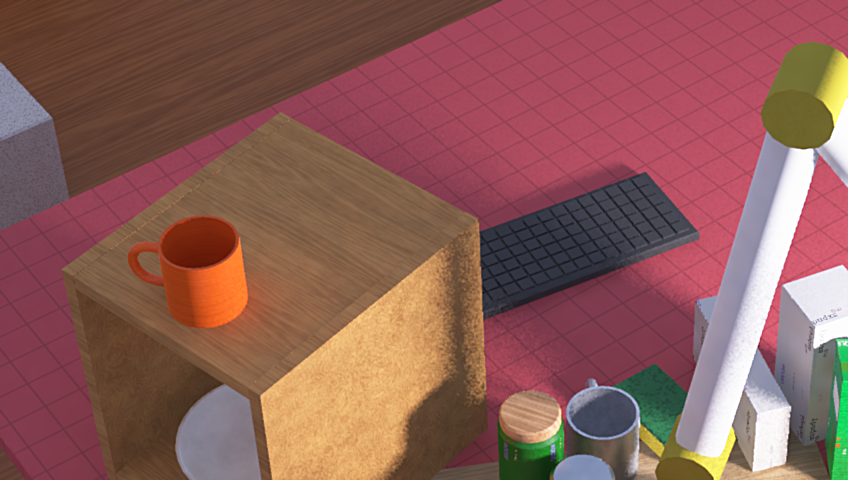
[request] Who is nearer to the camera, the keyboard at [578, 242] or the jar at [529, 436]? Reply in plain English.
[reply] In this photo, of the keyboard at [578, 242] and the jar at [529, 436], the one closer to the camera is the jar.
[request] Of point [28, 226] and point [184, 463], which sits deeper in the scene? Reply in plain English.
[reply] Of point [28, 226] and point [184, 463], the camera is farther from point [28, 226].
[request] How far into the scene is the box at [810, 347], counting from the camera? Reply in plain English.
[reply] Relative to the camera, the box at [810, 347] sits at a depth of 2.3 metres.
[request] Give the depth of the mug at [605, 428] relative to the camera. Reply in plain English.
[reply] The picture puts the mug at [605, 428] at a depth of 2.4 metres.
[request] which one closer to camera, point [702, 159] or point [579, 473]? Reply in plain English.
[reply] Of point [702, 159] and point [579, 473], the camera is closer to point [579, 473].
